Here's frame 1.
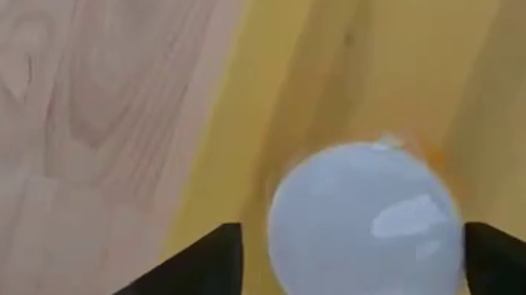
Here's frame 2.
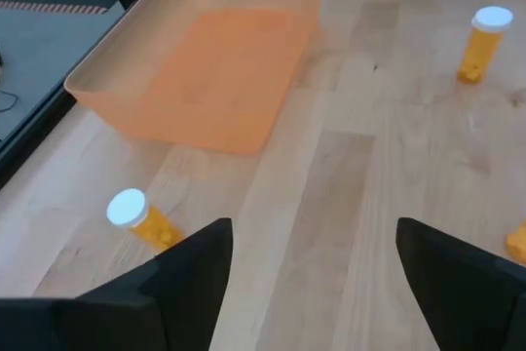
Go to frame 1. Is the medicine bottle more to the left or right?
right

